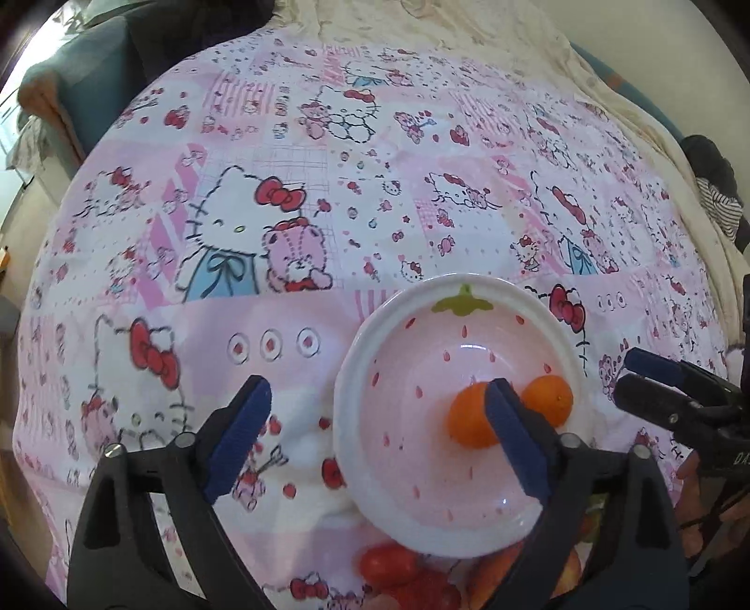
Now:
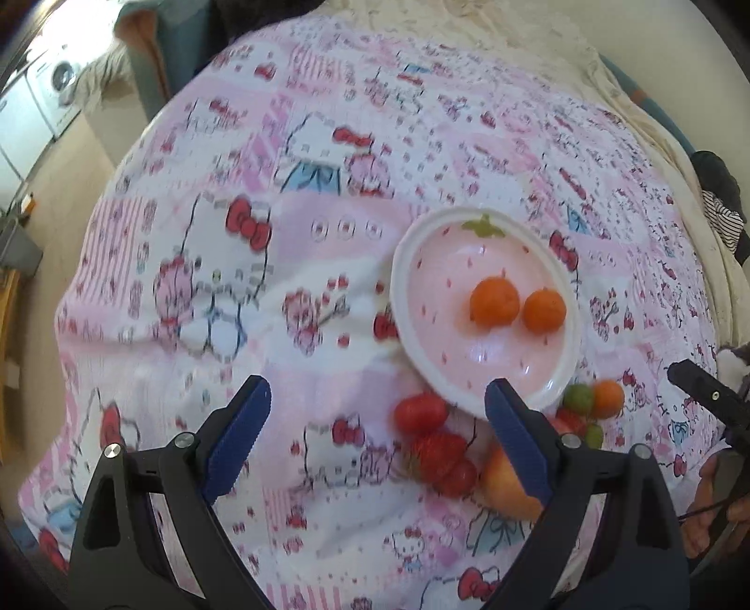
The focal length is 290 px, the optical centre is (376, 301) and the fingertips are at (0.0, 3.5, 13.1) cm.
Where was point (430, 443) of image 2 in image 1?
[403, 594]
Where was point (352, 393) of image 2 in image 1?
[306, 553]
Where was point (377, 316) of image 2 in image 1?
[324, 461]
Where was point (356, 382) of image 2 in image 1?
[308, 542]
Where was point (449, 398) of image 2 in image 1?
[420, 549]
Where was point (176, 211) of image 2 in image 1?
[82, 337]
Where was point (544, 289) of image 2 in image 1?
[545, 374]
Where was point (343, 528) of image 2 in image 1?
out of view
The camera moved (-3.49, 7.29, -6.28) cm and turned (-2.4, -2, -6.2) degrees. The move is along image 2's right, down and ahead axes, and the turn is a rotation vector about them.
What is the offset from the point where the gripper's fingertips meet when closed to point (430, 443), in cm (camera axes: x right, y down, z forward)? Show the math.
In image 1: (403, 594)
Lens distortion: too large to triangulate
Estimated depth ≈ 16.8 cm
Right of the camera ≈ 3.5 cm
Down from the camera ≈ 9.1 cm
From the fingertips = (right, down, depth) − fingertips = (3.5, 9.1, 16.8) − (0.0, 3.5, 13.1) = (3.5, 5.6, 3.7) cm
Between the fingers? no
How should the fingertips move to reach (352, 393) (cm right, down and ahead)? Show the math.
In image 1: (306, 553)
Lens distortion: too large to triangulate
Estimated depth ≈ 18.3 cm
Right of the camera ≈ -1.6 cm
Down from the camera ≈ 6.0 cm
From the fingertips = (right, down, depth) − fingertips = (-1.6, 6.0, 18.3) − (0.0, 3.5, 13.1) = (-1.6, 2.5, 5.2) cm
Between the fingers? no
